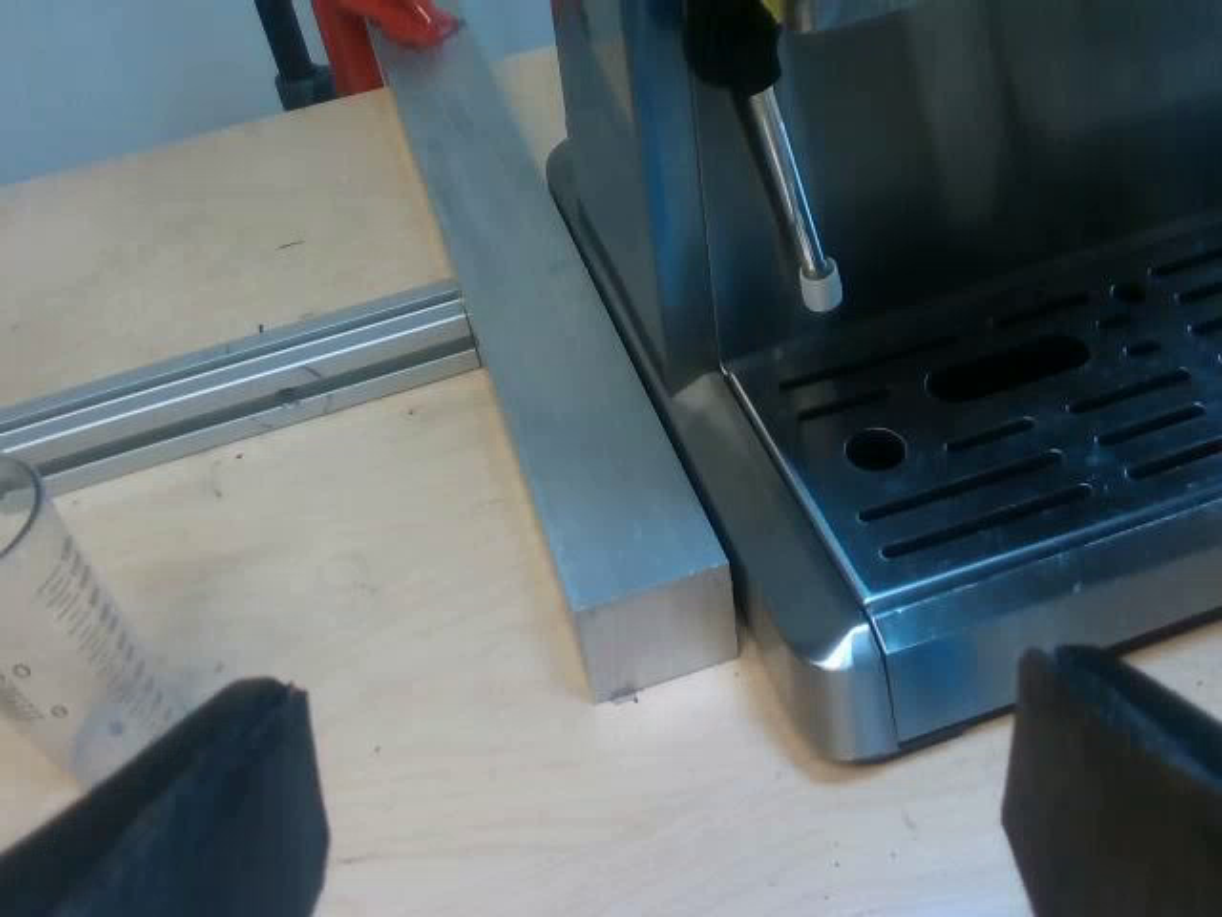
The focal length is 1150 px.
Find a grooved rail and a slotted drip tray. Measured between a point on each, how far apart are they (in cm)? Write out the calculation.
Grooved rail: at (230, 383), depth ≈ 48.6 cm
Slotted drip tray: at (1032, 421), depth ≈ 36.1 cm
Difference across the image ≈ 29.2 cm
Depth difference = 48.6 - 36.1 = 12.5 cm
Total distance = √(difference across the image² + depth difference²) = √(29.2² + 12.5²) = 31.8 cm
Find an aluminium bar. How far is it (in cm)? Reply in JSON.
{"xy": [554, 363], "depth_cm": 43.8}
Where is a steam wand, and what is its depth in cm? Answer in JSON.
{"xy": [787, 172], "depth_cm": 35.2}
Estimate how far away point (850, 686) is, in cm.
32.5
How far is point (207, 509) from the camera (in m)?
0.468
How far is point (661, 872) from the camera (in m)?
0.338
